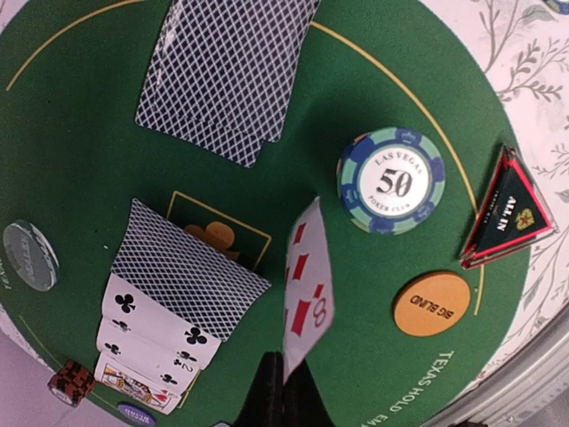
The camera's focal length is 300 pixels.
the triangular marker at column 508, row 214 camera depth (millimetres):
129
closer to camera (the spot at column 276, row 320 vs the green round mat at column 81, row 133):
green round mat at column 81, row 133
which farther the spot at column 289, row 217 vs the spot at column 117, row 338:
spot at column 117, row 338
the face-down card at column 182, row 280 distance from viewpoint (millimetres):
167
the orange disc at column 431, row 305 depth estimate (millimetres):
157
